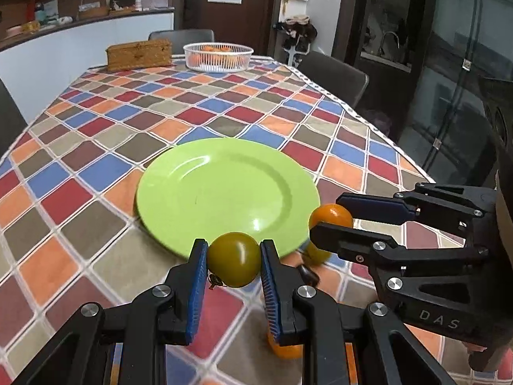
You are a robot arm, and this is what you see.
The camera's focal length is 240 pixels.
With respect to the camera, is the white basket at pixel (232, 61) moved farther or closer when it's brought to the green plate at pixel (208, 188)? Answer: Closer
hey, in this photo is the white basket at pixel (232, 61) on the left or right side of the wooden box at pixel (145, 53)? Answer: Right
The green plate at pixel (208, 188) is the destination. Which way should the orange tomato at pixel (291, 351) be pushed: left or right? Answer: Left
